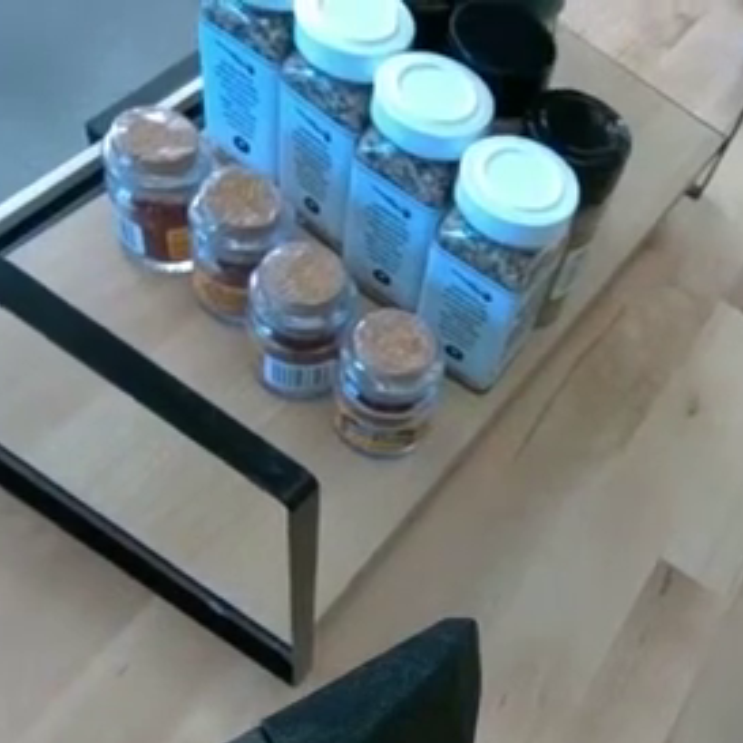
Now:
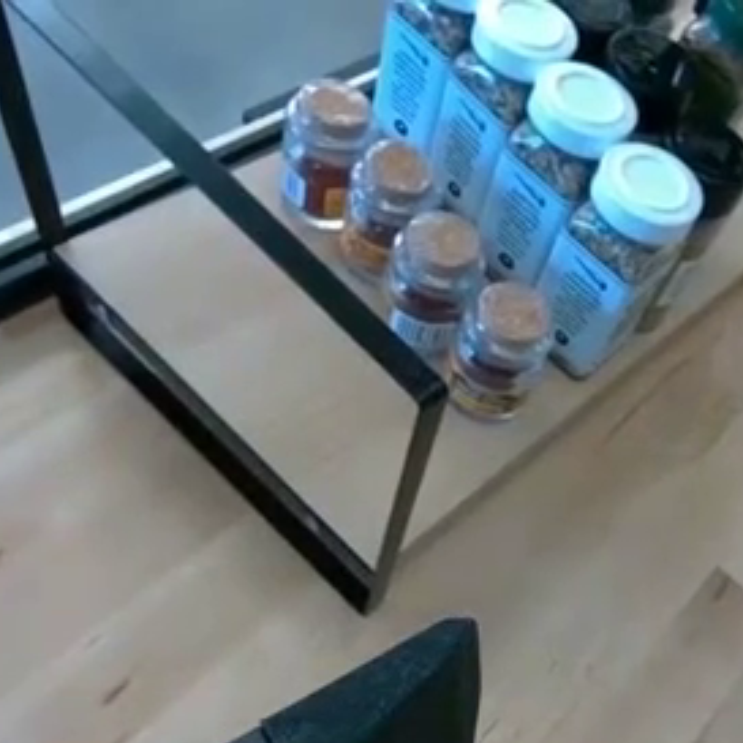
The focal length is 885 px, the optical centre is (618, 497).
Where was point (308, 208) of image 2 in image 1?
[152, 253]
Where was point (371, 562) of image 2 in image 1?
[286, 638]
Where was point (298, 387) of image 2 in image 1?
[174, 458]
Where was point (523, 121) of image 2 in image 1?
[369, 127]
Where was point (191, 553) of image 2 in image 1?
[96, 654]
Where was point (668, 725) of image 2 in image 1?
[633, 736]
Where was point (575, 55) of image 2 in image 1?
[414, 44]
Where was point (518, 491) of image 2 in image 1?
[439, 517]
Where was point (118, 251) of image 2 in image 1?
out of view
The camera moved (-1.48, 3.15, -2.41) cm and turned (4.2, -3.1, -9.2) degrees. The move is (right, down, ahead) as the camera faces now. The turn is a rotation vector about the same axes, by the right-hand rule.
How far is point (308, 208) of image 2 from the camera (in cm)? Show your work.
Same point in image 1: (152, 253)
Lens distortion: small
With the camera's turn undone = (152, 253) rotated by (-4.2, 3.1, 9.2) degrees = (257, 262)
Shift in y = 262 − 208 = 54 px
Pixels from centre = 262 − 497 = -235 px
Depth = (focal length × move down − pixels from centre × move ahead) / shift = (885 × 3.15 − (-235) × (-2.41)) / 54 = (2787.75 − 566.35) / 54 = 2221.4 / 54 = 41.1 cm
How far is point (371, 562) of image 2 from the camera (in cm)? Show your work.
Same point in image 1: (286, 638)
Lens distortion: small
With the camera's turn undone = (286, 638) rotated by (-4.2, 3.1, 9.2) degrees = (313, 651)
Shift in y = 651 − 562 = 89 px
Pixels from centre = 651 − 497 = 154 px
Depth = (focal length × move down − pixels from centre × move ahead) / shift = (885 × 3.15 − 154 × (-2.41)) / 89 = (2787.75 − (-371.14)) / 89 = 3158.89 / 89 = 35.5 cm
